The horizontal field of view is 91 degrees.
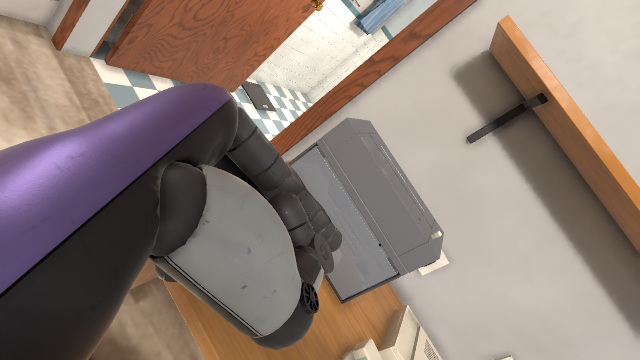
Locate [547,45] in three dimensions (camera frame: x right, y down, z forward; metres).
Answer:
(0.510, -0.302, 0.707)

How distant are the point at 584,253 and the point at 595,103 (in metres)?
0.340

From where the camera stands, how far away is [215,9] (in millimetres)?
1618

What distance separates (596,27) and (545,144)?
0.257 meters

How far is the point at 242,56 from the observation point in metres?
2.075

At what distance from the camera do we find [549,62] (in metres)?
0.710

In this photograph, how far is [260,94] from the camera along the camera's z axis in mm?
2747

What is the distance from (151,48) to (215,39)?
1.150ft

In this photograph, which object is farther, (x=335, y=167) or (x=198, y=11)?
(x=198, y=11)

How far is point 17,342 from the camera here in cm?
7.0

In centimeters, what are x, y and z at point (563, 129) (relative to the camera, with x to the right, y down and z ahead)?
(47.8, -9.9, 61.9)

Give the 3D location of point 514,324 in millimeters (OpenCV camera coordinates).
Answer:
(499, 371, 810)

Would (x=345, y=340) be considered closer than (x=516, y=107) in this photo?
Yes

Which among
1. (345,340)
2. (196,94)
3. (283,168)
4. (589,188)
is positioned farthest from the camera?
(589,188)

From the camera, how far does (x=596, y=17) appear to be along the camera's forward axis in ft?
2.191

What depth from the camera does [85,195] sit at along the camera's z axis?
88 millimetres

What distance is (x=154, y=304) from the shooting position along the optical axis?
3.724 feet

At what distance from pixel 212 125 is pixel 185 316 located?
1.162 feet

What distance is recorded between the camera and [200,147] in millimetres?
146

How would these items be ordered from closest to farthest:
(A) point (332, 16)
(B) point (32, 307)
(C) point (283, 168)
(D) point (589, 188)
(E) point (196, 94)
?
(B) point (32, 307)
(E) point (196, 94)
(C) point (283, 168)
(D) point (589, 188)
(A) point (332, 16)

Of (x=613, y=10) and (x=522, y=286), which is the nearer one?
(x=613, y=10)

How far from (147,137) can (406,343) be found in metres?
0.779

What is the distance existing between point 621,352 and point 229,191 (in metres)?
1.023
